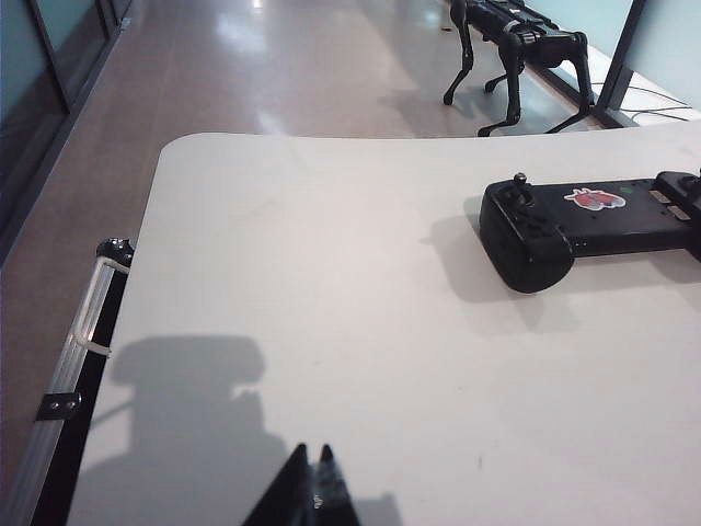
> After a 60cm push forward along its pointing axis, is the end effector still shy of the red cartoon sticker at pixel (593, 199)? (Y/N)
N
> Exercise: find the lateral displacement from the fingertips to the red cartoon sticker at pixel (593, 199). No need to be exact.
20cm to the right
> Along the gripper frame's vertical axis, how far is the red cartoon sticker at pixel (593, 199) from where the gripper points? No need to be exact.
8cm down
